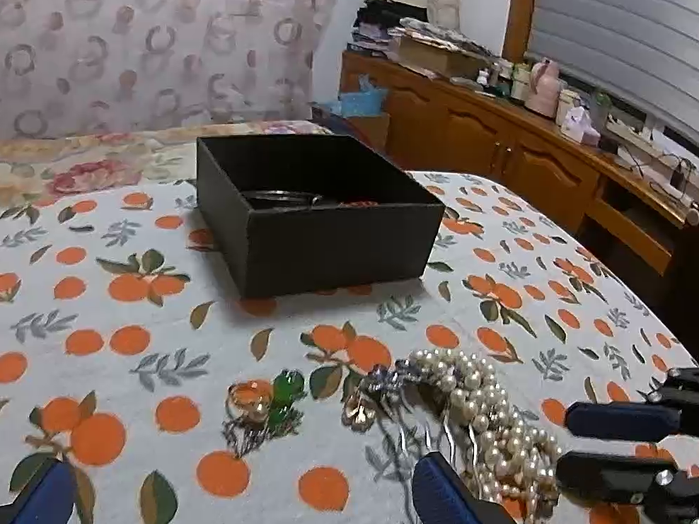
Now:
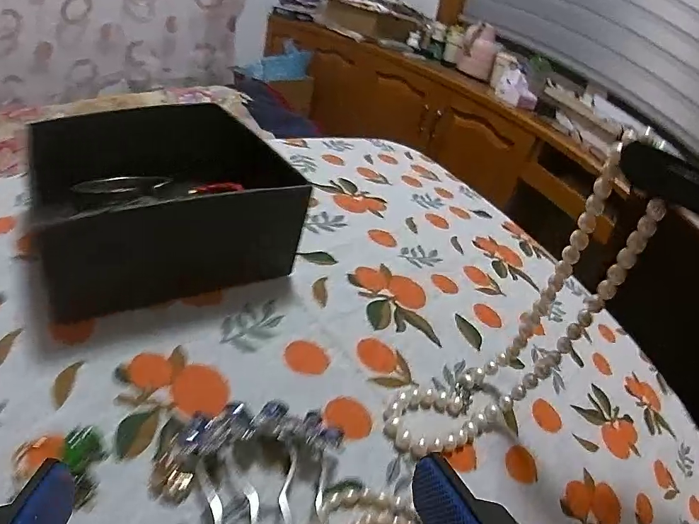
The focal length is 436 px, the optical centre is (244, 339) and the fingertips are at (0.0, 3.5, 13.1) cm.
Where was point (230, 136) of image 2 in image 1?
[363, 161]
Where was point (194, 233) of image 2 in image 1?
[355, 234]
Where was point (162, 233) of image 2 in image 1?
[331, 232]
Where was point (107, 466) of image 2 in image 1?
[306, 403]
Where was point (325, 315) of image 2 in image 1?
[451, 308]
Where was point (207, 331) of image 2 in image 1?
[367, 312]
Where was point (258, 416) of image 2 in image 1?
[422, 368]
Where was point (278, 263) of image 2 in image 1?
[413, 266]
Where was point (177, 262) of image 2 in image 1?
[345, 256]
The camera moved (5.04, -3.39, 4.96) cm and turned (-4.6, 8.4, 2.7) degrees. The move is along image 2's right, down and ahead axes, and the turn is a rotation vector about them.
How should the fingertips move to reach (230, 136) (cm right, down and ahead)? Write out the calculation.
Match in image 1: (363, 161)
Lens distortion: too large to triangulate
Estimated depth ≈ 25.8 cm
Right of the camera ≈ -0.9 cm
Down from the camera ≈ -13.0 cm
Offset = (right, down, depth) − fingertips = (-0.9, -13.0, 25.8) − (0.0, 3.5, 13.1) = (-0.9, -16.5, 12.7) cm
If I closed now, would that point be between the fingertips? no
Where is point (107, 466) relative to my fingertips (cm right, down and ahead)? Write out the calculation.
Match in image 1: (306, 403)
Lens distortion: too large to triangulate
Estimated depth ≈ 15.0 cm
Right of the camera ≈ -5.0 cm
Down from the camera ≈ 4.7 cm
Offset = (right, down, depth) − fingertips = (-5.0, 4.7, 15.0) − (0.0, 3.5, 13.1) = (-5.0, 1.2, 1.9) cm
If I closed now, would that point be between the fingertips? no
